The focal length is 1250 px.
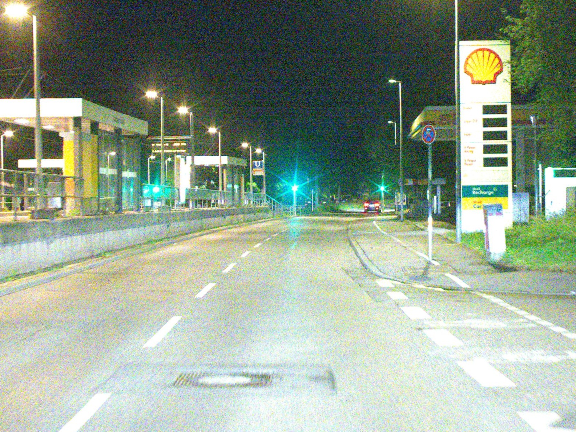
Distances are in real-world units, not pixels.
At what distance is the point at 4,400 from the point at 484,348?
513cm

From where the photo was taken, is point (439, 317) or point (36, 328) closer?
point (36, 328)

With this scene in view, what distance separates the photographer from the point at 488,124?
38.4 meters

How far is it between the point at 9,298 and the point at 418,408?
10.0m

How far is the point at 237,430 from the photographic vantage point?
801 centimetres

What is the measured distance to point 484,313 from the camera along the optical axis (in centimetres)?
1600

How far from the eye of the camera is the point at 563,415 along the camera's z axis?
837 cm

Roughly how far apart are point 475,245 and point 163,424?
23.3 m

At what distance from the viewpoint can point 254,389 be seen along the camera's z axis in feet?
31.4

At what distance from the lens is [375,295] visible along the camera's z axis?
1909 centimetres

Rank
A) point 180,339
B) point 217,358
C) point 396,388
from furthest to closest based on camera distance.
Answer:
point 180,339 > point 217,358 > point 396,388

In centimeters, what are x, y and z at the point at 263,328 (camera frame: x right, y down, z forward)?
(-28, 127, 1422)

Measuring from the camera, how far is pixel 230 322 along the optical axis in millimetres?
14763

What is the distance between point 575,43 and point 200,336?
1297 cm

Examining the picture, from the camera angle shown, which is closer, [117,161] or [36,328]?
[36,328]

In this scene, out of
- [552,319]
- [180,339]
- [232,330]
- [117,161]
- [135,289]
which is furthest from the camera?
[117,161]

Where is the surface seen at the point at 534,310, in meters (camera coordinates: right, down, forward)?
(3.25, 1.24, 16.39)

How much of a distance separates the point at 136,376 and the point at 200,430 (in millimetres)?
2223

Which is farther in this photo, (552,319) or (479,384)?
(552,319)

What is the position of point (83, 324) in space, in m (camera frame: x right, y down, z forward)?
(-2.33, 1.22, 14.19)

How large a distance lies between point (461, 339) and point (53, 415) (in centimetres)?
587

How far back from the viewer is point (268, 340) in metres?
13.1

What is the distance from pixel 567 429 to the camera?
786 cm
